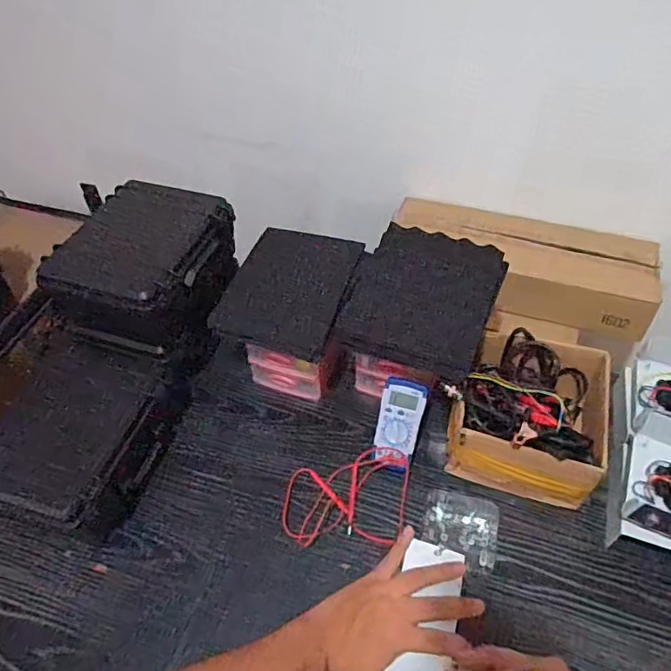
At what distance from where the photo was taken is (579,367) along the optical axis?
2.824ft

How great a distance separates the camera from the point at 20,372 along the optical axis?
0.99 metres

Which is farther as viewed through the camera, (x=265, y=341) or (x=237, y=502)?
(x=265, y=341)

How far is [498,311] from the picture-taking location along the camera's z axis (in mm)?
1142

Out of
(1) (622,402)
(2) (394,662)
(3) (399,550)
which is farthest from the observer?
(1) (622,402)

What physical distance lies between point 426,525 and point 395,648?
281 mm

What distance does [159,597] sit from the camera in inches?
28.65

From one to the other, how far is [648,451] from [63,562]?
82.9cm

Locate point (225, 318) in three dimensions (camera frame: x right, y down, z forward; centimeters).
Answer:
(-18.2, -2.9, 87.8)

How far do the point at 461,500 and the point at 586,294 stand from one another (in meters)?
0.57

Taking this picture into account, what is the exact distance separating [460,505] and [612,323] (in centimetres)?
56.6

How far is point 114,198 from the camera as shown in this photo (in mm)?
918

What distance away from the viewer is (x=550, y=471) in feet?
2.53

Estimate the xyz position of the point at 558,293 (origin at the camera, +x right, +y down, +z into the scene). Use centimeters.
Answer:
(47.2, -8.8, 112.5)

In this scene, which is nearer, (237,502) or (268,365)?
(237,502)

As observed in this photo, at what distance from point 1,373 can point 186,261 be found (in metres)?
0.42

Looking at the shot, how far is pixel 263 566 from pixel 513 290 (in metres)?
0.75

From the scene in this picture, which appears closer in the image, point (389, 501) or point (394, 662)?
point (394, 662)

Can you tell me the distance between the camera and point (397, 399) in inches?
31.93

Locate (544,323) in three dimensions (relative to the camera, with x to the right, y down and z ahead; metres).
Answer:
(0.447, -0.027, 1.138)

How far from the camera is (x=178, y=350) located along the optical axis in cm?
85.5

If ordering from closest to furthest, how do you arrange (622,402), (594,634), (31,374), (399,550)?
(399,550)
(594,634)
(622,402)
(31,374)

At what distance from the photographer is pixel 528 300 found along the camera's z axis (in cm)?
114.0
